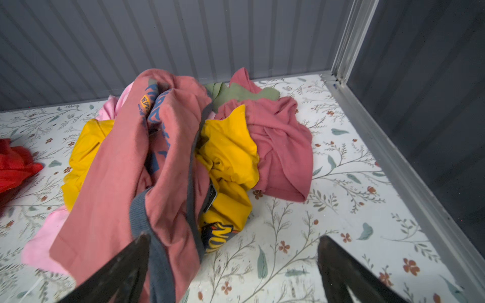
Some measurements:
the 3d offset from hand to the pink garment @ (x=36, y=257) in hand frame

29.2 cm left, 16.3 cm down and 9.8 cm forward

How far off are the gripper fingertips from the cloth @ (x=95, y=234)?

About 17.5 cm

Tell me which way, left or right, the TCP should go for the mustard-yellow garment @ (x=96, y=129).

Left

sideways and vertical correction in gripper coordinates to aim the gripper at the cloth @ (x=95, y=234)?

14.6 cm left and 7.2 cm down

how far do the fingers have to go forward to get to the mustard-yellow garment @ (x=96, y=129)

About 21.3 cm

